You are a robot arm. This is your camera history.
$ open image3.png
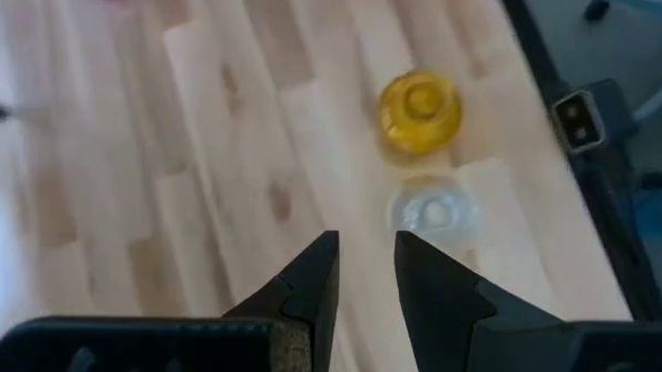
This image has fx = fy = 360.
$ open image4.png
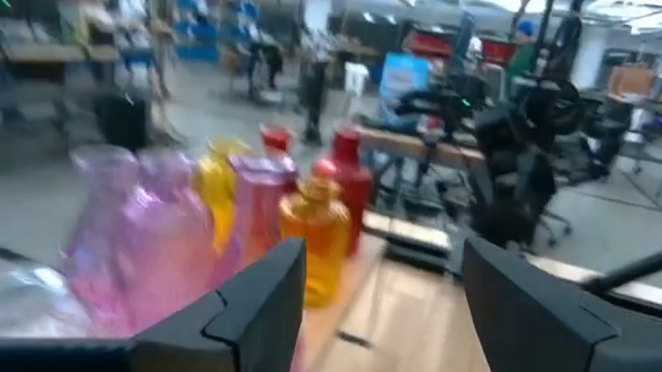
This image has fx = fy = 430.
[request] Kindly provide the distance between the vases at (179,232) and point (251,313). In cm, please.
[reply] 19.4 cm
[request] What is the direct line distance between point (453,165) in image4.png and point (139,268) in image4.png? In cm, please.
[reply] 163.6 cm
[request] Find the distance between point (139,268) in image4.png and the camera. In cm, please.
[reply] 24.6 cm
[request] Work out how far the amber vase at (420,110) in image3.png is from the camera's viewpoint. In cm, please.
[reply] 27.8 cm
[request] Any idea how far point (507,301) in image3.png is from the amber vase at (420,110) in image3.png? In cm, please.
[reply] 23.1 cm
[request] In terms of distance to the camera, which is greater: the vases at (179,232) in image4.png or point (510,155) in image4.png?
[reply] point (510,155) in image4.png
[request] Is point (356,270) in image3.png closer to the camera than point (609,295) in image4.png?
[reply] yes
